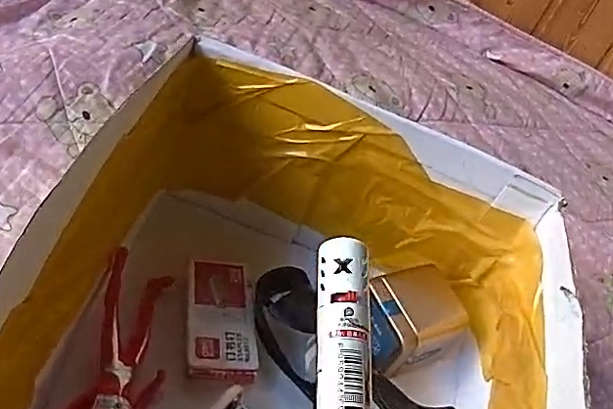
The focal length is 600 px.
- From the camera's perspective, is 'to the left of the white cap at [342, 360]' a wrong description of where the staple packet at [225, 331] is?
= no
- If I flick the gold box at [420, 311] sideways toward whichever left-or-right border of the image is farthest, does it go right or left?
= left
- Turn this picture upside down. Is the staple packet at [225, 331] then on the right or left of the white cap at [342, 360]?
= right
